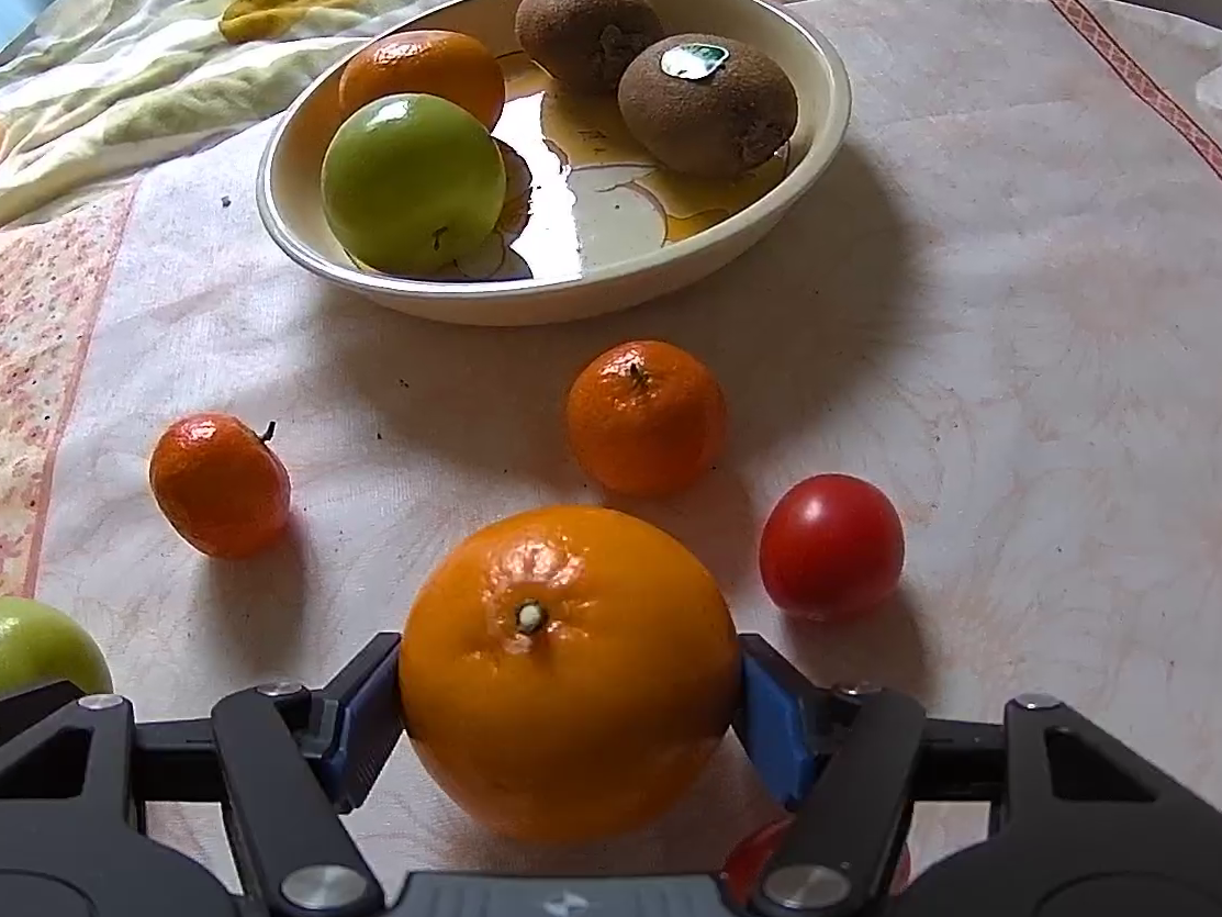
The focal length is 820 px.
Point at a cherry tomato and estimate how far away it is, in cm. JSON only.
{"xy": [833, 536], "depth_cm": 15.8}
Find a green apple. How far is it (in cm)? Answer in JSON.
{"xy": [413, 179], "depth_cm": 22.0}
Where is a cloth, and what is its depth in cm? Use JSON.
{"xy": [168, 55], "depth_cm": 81.7}
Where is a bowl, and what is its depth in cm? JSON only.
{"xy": [595, 234], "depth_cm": 24.9}
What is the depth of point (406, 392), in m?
0.234
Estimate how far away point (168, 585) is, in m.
0.210
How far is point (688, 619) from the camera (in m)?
0.117
